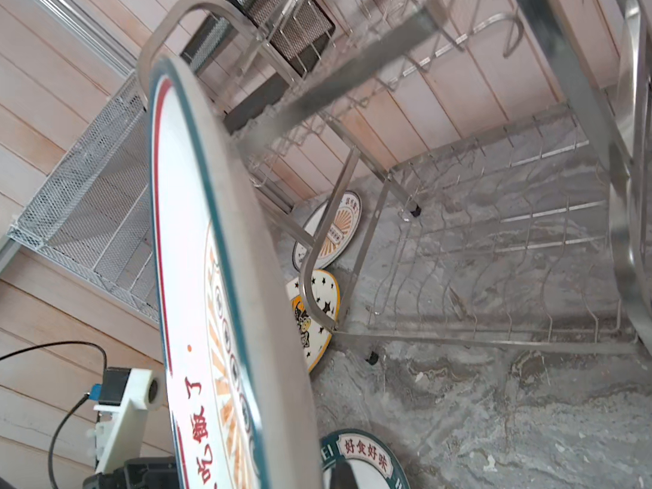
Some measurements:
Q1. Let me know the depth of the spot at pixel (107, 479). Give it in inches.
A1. 11.3

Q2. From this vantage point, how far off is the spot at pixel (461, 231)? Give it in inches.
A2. 21.5

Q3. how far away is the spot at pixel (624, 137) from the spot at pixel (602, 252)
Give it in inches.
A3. 6.5

